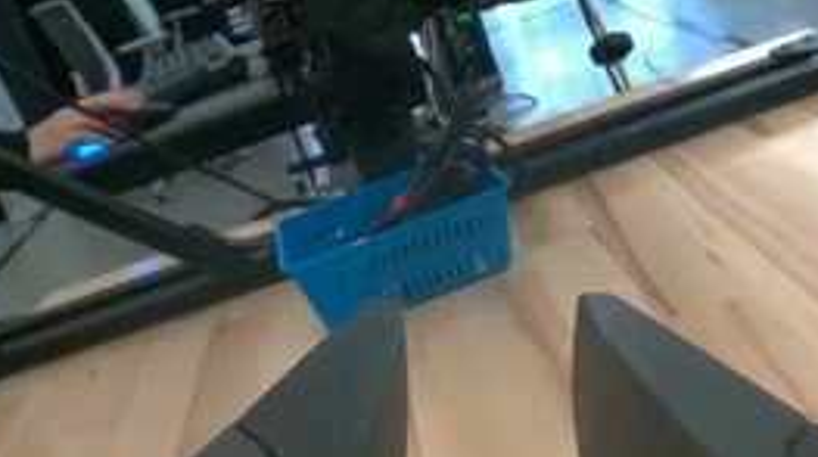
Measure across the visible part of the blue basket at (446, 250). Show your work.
Real span: about 13.9 cm
Opposite edges: (297, 276), (509, 205)
Apparent span = sqrt((509 - 297)^2 + (276 - 205)^2) = 224 px
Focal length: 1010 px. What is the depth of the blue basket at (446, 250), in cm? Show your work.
Distance = focal length * real span / apparent span = 1010 * 13.9 / 224 = 62.7 cm
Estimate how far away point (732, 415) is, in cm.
7.6
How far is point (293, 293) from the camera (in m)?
0.74
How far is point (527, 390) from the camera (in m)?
0.50
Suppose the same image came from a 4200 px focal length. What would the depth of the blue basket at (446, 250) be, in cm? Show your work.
Distance = focal length * real span / apparent span = 4200 * 13.9 / 224 = 260.6 cm
